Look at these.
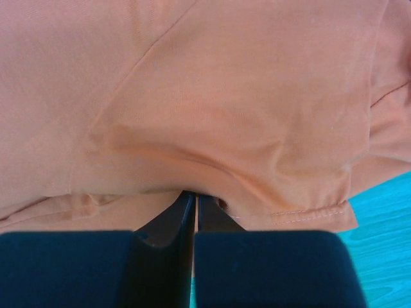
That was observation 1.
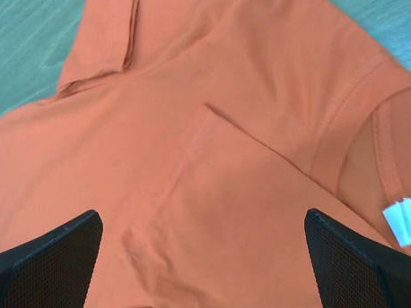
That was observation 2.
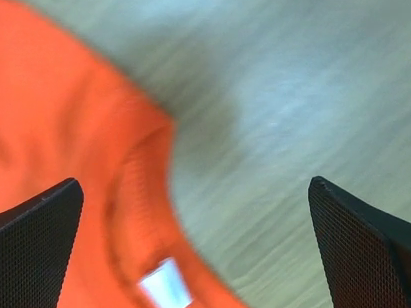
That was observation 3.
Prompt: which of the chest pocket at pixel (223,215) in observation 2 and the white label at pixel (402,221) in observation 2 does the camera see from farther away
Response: The chest pocket.

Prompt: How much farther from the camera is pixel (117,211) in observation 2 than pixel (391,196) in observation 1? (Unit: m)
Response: 0.13 metres.

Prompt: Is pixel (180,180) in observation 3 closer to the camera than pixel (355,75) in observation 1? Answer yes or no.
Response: No.

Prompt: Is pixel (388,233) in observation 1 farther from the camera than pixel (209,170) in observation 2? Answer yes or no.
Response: No.

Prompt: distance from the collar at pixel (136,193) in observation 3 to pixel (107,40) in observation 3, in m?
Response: 0.08 metres.

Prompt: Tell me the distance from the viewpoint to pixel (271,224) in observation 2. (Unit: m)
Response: 0.27 metres.

